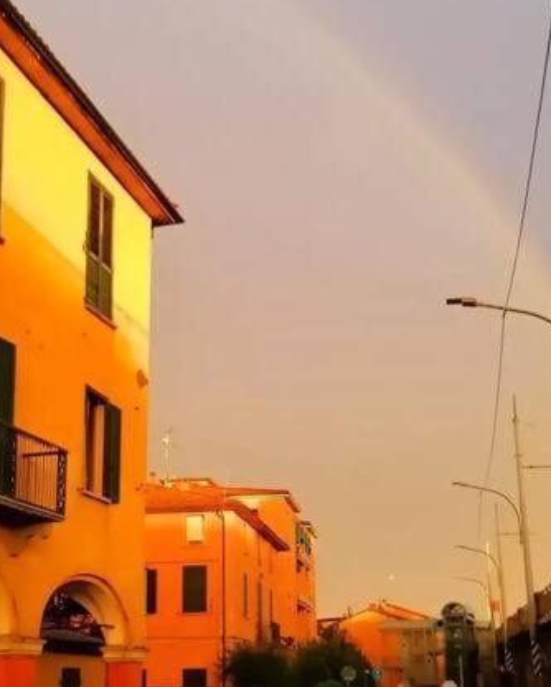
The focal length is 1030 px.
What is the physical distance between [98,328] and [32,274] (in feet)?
7.95

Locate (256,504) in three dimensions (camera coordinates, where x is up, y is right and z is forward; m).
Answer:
(-10.28, -1.21, 65.25)

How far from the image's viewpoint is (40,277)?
16.3 meters

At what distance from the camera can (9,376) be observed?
14818 millimetres

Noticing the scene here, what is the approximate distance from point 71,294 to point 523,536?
1404 inches

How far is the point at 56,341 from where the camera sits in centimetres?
1663

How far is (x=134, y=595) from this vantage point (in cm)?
1853

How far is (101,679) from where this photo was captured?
22278 mm

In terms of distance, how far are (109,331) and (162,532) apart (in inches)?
1293

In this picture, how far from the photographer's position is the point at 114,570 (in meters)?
17.9

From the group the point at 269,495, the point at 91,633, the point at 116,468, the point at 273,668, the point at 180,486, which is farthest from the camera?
the point at 269,495

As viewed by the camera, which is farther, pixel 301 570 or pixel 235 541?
pixel 301 570

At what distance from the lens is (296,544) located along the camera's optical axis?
235ft

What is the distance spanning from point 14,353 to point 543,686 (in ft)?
126

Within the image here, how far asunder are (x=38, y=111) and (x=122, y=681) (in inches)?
390

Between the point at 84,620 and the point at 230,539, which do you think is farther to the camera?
the point at 230,539

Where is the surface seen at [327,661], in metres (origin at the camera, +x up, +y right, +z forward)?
(-17.17, 2.80, 55.09)

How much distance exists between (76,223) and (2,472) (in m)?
5.46

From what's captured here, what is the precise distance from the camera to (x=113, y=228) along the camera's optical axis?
64.0ft

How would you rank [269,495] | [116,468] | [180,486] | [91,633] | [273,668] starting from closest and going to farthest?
[116,468] → [91,633] → [273,668] → [180,486] → [269,495]

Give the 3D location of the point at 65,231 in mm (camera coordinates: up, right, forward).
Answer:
(1882, -3543, 17396)

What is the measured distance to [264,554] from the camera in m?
58.4

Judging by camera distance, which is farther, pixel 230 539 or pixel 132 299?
pixel 230 539
